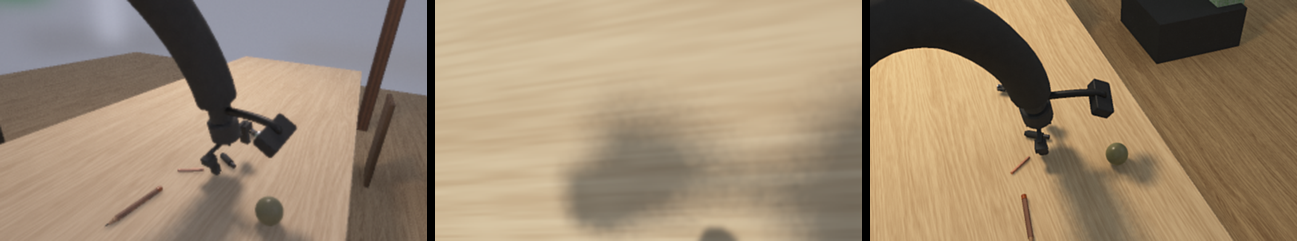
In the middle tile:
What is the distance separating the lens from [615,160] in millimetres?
147

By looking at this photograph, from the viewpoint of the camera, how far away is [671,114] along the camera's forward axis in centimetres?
13.5

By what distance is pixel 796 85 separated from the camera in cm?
11.9

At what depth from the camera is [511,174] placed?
0.164 metres

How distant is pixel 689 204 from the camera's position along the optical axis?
0.143m

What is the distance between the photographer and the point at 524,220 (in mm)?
170
